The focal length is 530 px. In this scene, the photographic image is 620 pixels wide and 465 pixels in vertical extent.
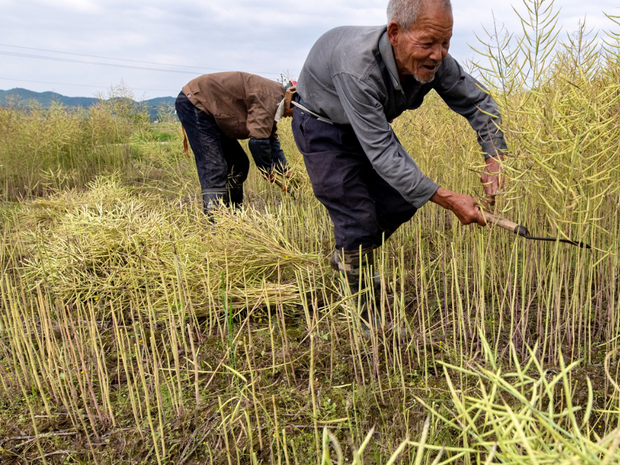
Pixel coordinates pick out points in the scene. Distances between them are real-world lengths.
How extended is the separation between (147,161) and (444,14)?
8.08 metres

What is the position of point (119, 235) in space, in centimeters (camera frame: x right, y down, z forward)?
(-100, 2, 327)

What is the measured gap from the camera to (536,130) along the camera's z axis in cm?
182

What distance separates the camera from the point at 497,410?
1087 mm

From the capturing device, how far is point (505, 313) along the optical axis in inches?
97.5

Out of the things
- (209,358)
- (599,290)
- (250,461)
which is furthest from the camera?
(209,358)

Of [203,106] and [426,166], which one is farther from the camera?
[203,106]

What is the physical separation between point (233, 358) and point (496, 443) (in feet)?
5.56

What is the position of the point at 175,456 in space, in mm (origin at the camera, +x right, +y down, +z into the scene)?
(-414, 735, 1878)

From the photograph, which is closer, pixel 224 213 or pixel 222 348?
pixel 222 348

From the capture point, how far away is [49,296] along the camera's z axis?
325 centimetres

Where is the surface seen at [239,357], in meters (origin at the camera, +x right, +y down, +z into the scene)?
(-0.28, 0.55, 2.47)

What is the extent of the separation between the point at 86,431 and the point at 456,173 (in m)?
2.32

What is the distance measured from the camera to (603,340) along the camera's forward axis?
2.02 meters

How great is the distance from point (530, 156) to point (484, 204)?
416 millimetres

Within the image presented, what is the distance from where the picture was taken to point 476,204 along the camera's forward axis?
2.04 metres

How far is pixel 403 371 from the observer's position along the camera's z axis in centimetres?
209

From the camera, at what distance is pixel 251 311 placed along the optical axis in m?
2.66

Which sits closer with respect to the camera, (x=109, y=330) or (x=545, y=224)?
(x=545, y=224)

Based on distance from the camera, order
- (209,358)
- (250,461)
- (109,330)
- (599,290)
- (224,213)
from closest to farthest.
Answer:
(250,461)
(599,290)
(209,358)
(109,330)
(224,213)

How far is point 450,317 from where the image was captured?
2.43 m

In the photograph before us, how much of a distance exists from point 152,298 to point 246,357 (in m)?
0.72

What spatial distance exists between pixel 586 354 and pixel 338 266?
1.42m
